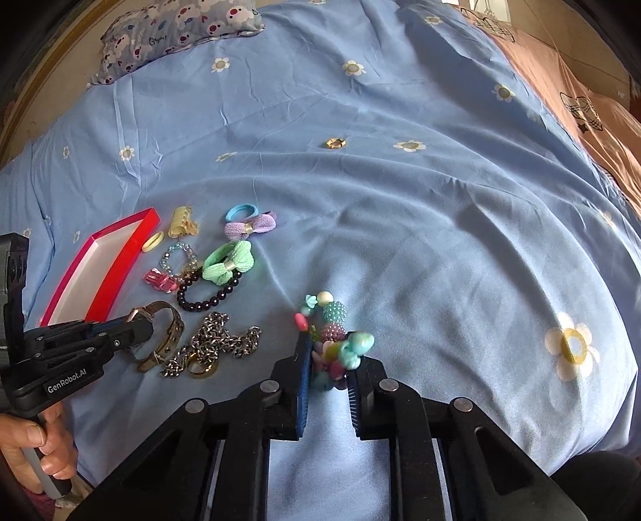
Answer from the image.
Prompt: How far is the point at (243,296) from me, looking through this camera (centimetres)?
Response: About 17.6 cm

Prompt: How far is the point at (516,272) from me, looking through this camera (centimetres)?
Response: About 13.0 cm

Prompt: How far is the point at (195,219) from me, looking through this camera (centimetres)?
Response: About 28.8 cm

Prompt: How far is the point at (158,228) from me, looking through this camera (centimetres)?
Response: About 30.9 cm

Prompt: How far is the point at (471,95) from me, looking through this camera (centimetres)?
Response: About 33.1 cm

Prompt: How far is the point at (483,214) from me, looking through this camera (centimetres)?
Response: About 17.3 cm

